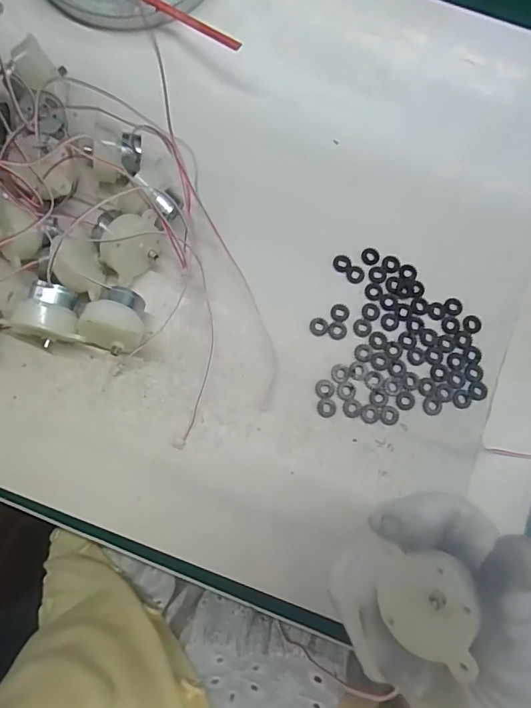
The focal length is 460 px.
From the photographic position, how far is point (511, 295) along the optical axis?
274 mm

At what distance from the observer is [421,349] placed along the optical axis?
0.265m

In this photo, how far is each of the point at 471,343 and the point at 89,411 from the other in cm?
21.8

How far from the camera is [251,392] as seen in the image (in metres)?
0.259

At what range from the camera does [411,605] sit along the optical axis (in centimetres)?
15.7

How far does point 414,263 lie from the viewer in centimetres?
27.4

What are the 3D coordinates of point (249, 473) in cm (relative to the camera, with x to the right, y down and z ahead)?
(-0.9, 6.4, 25.0)

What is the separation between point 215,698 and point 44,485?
0.444 ft

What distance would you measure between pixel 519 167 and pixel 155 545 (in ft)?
1.009

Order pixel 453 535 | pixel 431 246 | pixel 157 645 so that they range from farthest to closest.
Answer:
pixel 431 246
pixel 157 645
pixel 453 535

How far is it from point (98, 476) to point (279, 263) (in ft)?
0.509

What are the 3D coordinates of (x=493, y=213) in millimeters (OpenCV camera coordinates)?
(139, -86, 283)

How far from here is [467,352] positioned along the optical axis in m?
0.265

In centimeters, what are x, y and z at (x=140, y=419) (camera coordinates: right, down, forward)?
(-6.8, 3.6, 25.3)

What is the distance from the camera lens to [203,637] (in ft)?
0.858

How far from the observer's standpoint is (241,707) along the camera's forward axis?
221mm

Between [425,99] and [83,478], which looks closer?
[83,478]

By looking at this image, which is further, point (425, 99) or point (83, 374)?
point (425, 99)

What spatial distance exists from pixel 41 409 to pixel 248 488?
0.121 meters

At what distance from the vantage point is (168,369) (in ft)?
0.856

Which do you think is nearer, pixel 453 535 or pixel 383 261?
pixel 453 535

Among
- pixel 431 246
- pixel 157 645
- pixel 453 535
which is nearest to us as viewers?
pixel 453 535

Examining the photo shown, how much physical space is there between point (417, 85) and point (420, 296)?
14.0 centimetres
